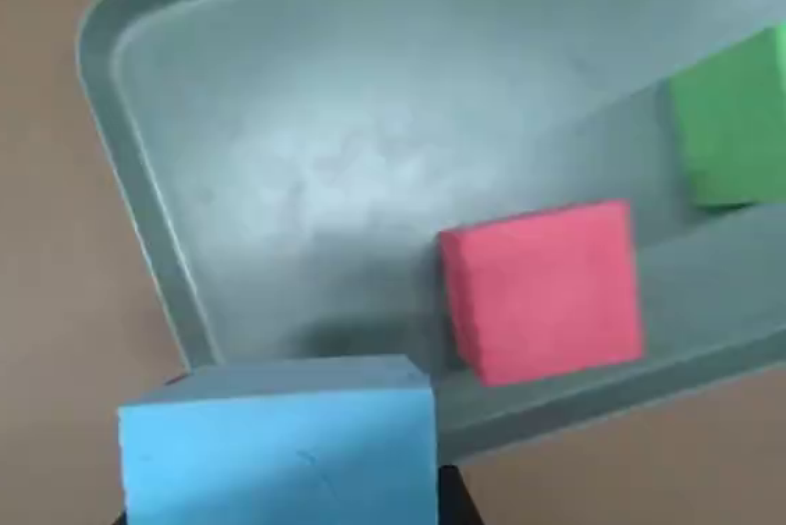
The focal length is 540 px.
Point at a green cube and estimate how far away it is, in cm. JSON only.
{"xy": [733, 130], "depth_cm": 20.9}
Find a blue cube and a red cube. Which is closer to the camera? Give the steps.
Blue cube: at (278, 482), depth ≈ 10.3 cm
Red cube: at (544, 291), depth ≈ 19.5 cm
Depths: 10.3 < 19.5
Closer: blue cube
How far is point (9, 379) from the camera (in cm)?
27.1
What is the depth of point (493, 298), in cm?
19.6
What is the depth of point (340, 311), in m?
0.26
